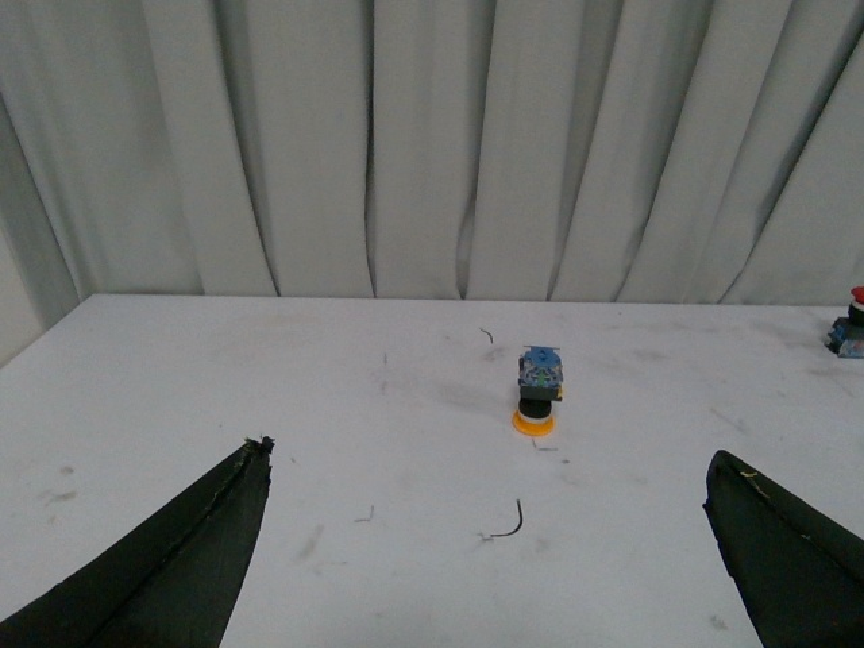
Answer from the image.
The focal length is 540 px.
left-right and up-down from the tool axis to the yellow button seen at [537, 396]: right 8.1 cm; down 20.9 cm
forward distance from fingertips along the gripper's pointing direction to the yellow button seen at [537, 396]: 29.4 cm
